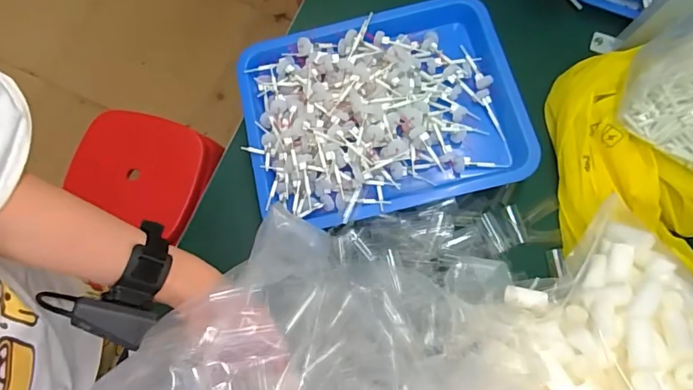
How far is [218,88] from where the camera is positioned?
1471mm

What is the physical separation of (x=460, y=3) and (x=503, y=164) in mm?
218

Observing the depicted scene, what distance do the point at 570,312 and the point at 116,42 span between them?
63.67 inches

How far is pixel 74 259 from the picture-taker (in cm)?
38.1

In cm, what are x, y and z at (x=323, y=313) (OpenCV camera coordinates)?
(-2.3, 11.5, 45.1)

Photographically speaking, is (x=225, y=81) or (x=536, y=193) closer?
(x=536, y=193)

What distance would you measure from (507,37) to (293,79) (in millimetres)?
404

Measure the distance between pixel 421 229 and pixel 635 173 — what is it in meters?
0.254

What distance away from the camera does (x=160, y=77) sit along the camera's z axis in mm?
1498

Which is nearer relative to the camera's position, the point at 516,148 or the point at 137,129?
the point at 516,148

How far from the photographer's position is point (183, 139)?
0.969 m

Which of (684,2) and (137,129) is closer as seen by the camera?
(684,2)

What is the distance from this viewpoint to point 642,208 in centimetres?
55.6

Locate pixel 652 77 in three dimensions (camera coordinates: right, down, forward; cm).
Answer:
(33.4, -12.9, 51.8)

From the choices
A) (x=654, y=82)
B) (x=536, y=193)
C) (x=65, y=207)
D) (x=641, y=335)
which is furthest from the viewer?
(x=536, y=193)

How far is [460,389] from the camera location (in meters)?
0.415

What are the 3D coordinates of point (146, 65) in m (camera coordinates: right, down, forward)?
(-0.655, -0.425, 1.498)

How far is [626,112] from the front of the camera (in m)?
0.529

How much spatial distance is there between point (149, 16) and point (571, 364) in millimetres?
1640

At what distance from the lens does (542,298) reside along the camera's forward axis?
1.606ft

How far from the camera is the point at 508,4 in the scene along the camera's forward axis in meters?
0.746

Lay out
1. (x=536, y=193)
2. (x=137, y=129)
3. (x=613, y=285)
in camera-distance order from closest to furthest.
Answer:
1. (x=613, y=285)
2. (x=536, y=193)
3. (x=137, y=129)

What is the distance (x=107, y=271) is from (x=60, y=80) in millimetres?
1389
